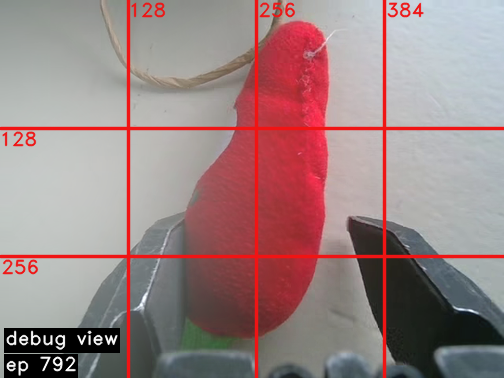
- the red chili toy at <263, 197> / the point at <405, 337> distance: 5 cm
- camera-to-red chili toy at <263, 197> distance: 8 cm
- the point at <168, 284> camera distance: 7 cm
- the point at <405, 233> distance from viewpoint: 8 cm
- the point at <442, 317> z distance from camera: 6 cm
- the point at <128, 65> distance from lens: 15 cm
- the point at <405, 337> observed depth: 7 cm
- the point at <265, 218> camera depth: 8 cm
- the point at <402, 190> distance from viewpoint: 11 cm
